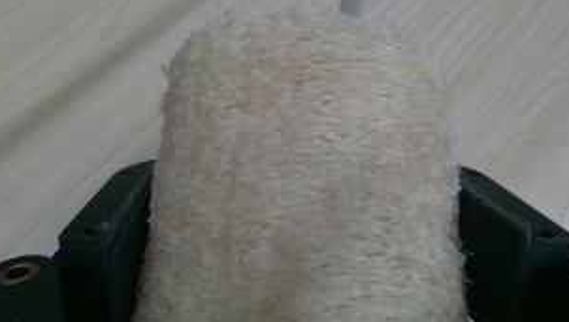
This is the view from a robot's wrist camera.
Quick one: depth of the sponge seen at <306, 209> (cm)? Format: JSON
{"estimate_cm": 5.3}
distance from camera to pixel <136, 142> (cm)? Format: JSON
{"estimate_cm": 15.8}
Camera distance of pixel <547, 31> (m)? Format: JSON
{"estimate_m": 0.190}
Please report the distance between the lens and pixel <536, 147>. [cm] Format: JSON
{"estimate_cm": 16.3}
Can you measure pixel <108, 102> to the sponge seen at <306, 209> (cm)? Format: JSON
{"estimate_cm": 13.8}
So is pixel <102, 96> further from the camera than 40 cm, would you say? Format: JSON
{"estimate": false}
